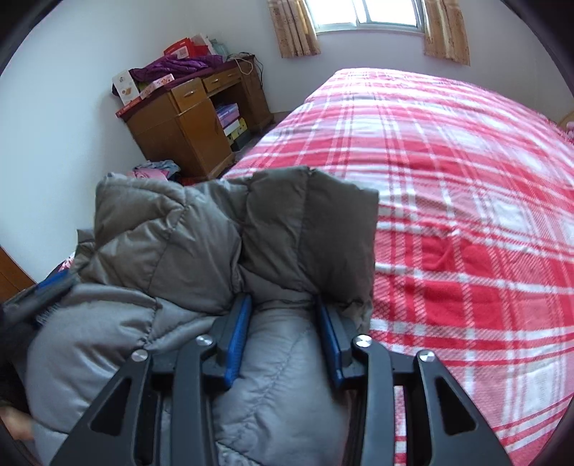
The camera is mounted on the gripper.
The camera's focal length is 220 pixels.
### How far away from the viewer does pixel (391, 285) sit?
Approx. 12.8 centimeters

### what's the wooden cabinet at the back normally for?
It's for storing household items in its drawers and compartments.

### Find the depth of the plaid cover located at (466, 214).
Approx. 13.9 centimeters

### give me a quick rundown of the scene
A bedroom seen at a tilt, with a gripper holding or pressing on a dark grey garment in the foreground. Behind it is a bed with a red and white plaid cover. A wooden cabinet with an open section and clutter on top stands at the back left, and there's a window with curtains on the far wall.

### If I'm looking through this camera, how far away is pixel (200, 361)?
Approx. 7.2 centimeters

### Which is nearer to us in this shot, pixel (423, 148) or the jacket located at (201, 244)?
The jacket located at (201, 244)

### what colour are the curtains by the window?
Beige or tan

